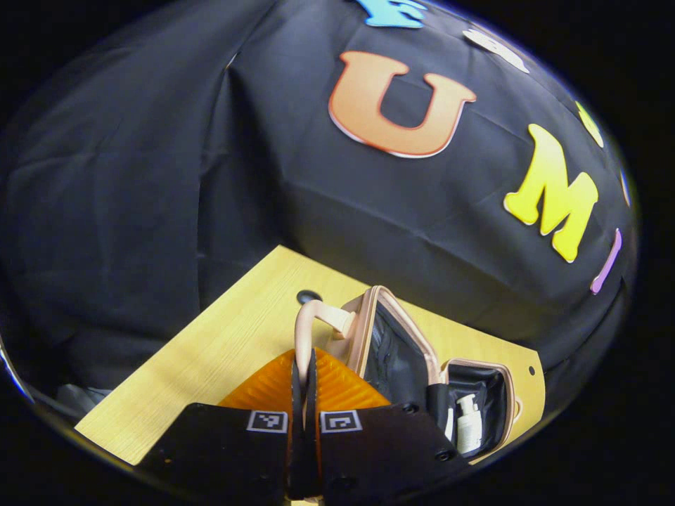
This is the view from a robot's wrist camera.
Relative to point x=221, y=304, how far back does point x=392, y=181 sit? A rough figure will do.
4 in.
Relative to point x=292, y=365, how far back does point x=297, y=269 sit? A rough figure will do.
14 in.
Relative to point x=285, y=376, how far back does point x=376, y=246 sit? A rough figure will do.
15 in.
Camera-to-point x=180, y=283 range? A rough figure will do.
20 in.
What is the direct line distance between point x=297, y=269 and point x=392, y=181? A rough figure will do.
11 in.
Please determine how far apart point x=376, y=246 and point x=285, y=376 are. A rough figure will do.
16 in.
